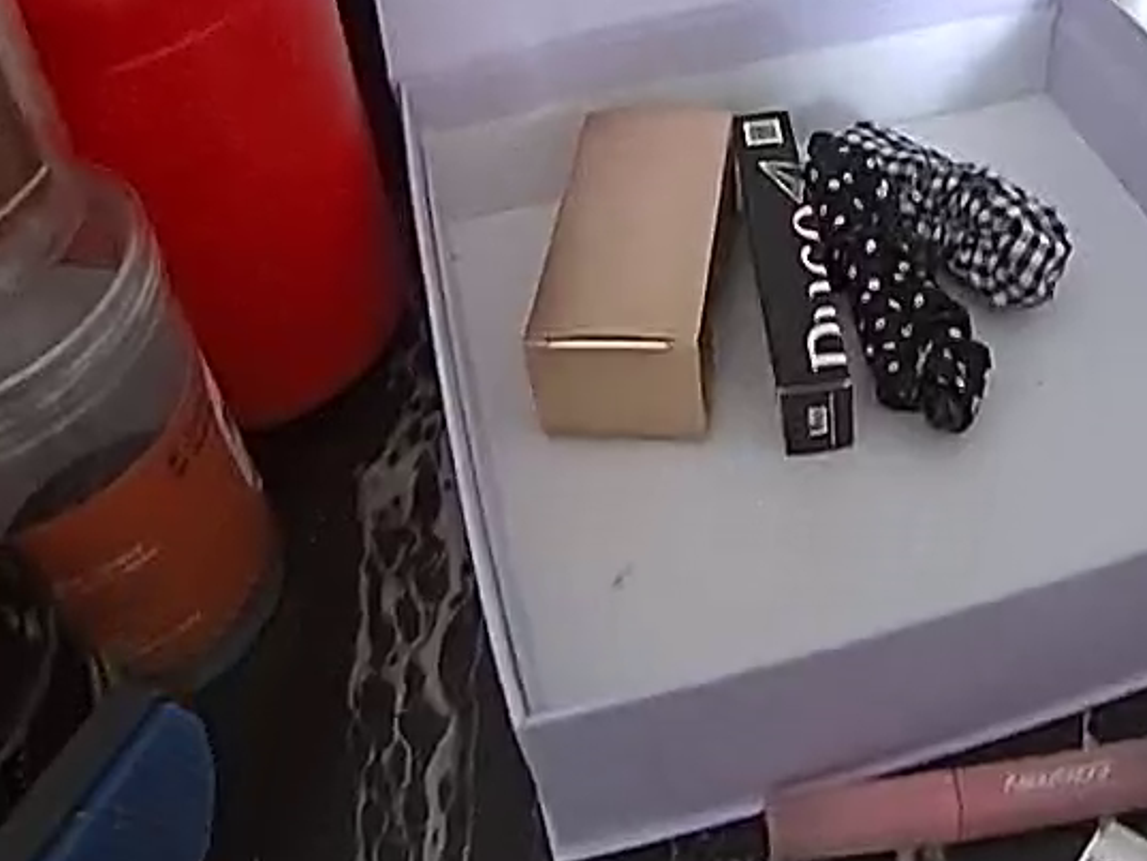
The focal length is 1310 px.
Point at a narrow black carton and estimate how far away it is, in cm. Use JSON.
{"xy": [799, 306], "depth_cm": 34.2}
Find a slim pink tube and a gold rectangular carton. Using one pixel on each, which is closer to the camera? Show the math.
Slim pink tube: pixel (1045, 780), depth: about 25.8 cm
Gold rectangular carton: pixel (629, 274), depth: about 33.6 cm
Comparison: 25.8 < 33.6
Closer to the camera: slim pink tube
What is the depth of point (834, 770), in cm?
27.0
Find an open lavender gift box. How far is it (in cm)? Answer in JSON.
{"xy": [960, 648], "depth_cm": 24.9}
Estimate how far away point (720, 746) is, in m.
0.249
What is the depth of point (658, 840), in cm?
26.6
